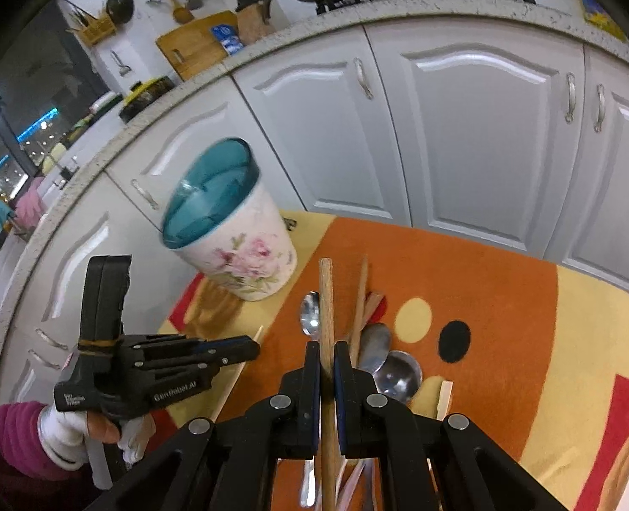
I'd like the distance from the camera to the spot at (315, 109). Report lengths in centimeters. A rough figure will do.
~63 centimeters

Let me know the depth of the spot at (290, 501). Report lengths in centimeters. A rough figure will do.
~14 centimeters

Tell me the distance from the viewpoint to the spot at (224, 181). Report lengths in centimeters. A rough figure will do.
~28 centimeters

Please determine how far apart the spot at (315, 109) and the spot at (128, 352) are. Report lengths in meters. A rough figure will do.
~0.69 meters

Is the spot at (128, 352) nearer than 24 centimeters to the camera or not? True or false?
True

